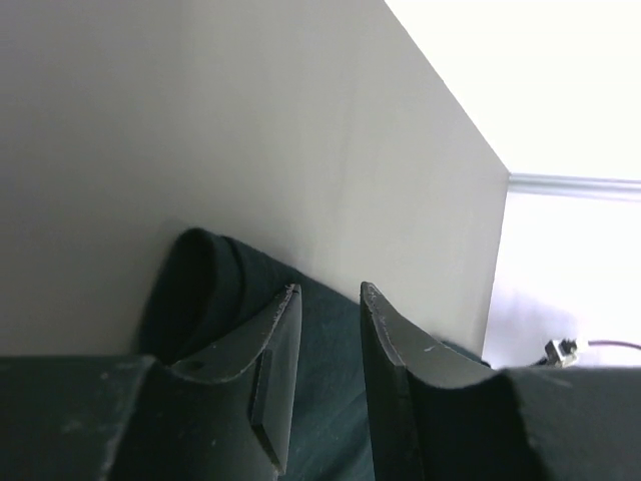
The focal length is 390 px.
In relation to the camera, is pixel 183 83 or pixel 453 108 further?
pixel 453 108

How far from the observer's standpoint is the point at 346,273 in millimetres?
190

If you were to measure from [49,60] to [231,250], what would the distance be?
60 mm

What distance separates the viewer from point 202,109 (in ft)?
0.339

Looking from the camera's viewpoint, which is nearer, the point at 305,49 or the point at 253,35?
the point at 253,35

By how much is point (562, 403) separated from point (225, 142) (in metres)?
0.102

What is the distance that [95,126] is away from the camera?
3.16 inches

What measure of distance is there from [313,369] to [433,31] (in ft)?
0.617

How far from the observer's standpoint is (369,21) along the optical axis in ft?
0.567

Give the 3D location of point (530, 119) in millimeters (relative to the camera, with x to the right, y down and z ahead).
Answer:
(190, -113, 361)

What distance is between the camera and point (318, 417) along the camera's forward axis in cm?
17.7

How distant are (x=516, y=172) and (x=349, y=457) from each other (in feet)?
2.090

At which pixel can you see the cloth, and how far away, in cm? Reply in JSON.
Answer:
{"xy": [200, 281], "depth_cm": 10.6}

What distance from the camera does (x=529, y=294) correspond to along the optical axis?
0.745 m

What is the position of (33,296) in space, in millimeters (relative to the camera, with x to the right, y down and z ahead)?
(-57, 11, 75)

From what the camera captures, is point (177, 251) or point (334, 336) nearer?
point (177, 251)

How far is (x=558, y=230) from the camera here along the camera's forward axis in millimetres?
723

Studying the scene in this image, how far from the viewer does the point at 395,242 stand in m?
0.242
